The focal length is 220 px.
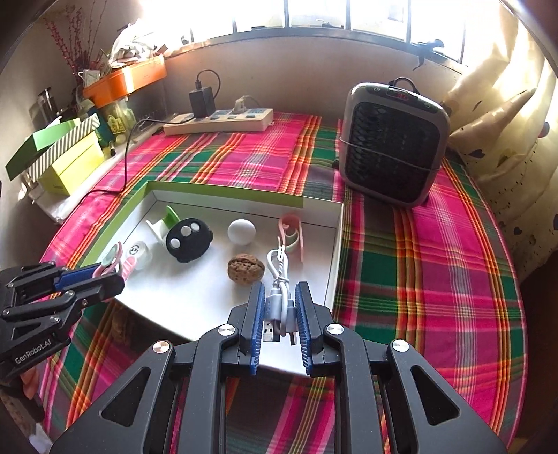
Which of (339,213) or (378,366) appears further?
(339,213)

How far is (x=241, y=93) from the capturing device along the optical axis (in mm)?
466

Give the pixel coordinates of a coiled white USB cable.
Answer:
[279, 279]

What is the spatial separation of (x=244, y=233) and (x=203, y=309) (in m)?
0.076

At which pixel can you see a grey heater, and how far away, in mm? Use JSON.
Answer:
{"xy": [394, 143], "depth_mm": 176}

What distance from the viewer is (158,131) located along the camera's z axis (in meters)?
0.451

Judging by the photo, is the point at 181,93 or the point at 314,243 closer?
the point at 314,243

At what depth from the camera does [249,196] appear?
209 mm

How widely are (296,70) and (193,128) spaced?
27.0 centimetres

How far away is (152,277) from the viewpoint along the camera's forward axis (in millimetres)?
183

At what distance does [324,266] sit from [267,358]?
3.57 inches

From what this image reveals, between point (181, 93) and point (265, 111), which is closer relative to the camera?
point (265, 111)

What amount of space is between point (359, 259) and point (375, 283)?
0.092 feet

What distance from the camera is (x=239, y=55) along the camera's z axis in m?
0.387

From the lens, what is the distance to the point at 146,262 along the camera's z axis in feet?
0.617

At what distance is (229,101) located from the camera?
489 millimetres

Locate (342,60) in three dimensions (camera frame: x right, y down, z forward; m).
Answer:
(0.142, -0.377, 0.336)

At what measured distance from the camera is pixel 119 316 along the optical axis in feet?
0.440

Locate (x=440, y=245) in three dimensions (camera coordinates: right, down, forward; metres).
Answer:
(0.185, 0.012, 0.191)
